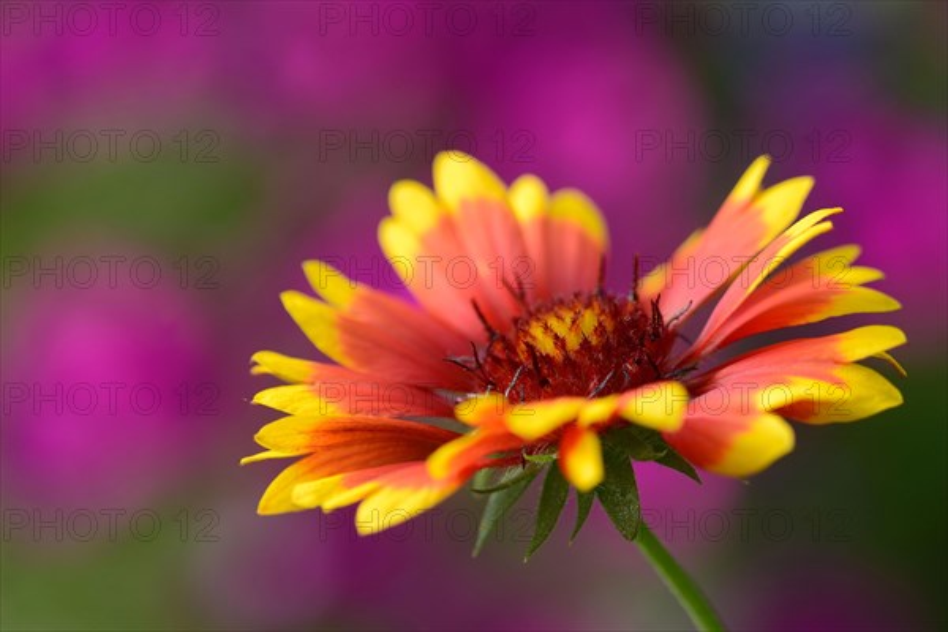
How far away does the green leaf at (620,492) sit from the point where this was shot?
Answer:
19.4 centimetres
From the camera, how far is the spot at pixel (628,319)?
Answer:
22.6 centimetres
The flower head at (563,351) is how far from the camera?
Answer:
22.1 centimetres
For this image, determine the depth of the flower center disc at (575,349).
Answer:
22.1 centimetres
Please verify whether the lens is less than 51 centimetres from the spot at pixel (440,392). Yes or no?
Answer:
yes
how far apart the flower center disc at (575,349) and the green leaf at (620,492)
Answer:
3.0 centimetres
